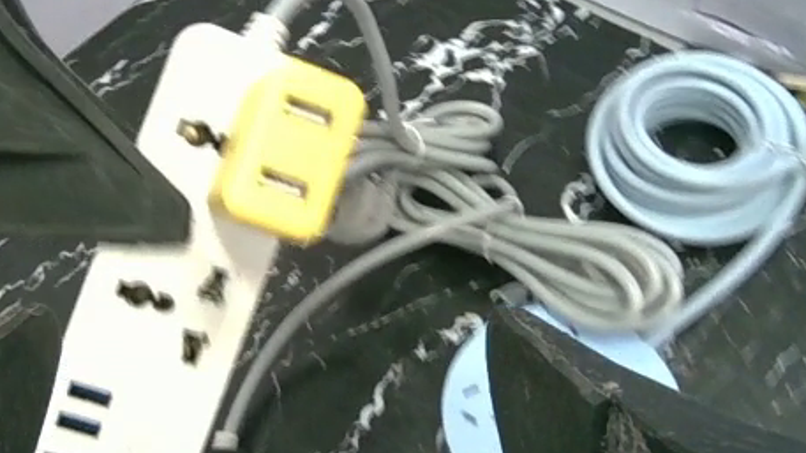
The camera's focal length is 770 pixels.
If a laser pointer's dot moved from the white power strip at [159, 325] to the yellow plug at [298, 118] on a screen displaying this picture, would it travel left or right?
=> Right
Sliding the white power strip at [159, 325] away from the round pale-blue power strip at [475, 452]? Push it right or left, as the camera sees it?
=> Left
To make 'the round pale-blue power strip at [475, 452] is ___ the camera than the white power strip at [159, 325]' false, which would you put in the blank, farther from or closer to?
=> Closer to
Sliding the round pale-blue power strip at [475, 452] straight sideways in the image until it meets the yellow plug at [298, 118], which direction would it travel: right or left?
=> Left
If the camera's far clipping plane were pulled steadily inward, which of the round pale-blue power strip at [475, 452] or the yellow plug at [298, 118] would get clipped first?
=> The round pale-blue power strip
